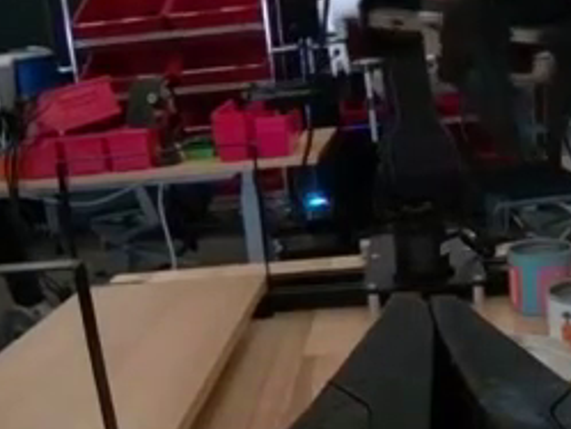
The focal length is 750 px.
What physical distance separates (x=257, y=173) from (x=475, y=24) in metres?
2.192

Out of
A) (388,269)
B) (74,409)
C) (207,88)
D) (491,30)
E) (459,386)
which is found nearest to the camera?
(459,386)

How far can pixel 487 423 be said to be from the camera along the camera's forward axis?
7.0 cm

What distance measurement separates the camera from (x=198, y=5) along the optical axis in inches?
148.22

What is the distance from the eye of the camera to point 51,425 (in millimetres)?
510

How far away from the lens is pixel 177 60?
3802 mm

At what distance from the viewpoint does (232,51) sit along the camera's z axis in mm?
3766

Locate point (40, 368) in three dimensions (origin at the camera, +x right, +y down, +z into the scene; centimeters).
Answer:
(-19.0, 12.0, 60.8)

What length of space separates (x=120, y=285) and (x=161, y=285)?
49mm

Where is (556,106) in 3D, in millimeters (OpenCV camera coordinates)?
(137, -55, 363)

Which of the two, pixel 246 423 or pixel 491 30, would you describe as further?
pixel 246 423

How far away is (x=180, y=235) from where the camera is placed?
327.9 cm

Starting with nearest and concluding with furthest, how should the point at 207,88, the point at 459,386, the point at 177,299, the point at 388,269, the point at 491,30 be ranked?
the point at 459,386 < the point at 491,30 < the point at 177,299 < the point at 388,269 < the point at 207,88

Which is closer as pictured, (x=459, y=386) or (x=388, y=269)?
(x=459, y=386)

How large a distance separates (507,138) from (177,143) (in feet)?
8.607

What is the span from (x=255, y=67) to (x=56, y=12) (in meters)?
1.521

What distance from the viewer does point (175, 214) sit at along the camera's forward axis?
10.714 feet

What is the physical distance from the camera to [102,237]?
3.338 metres

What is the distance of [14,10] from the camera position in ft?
14.960

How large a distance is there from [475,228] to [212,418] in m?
0.371

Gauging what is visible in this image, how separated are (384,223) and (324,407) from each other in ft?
2.487

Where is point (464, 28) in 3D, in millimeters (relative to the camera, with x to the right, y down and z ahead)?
(92, -95, 371)

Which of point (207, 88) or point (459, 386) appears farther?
point (207, 88)
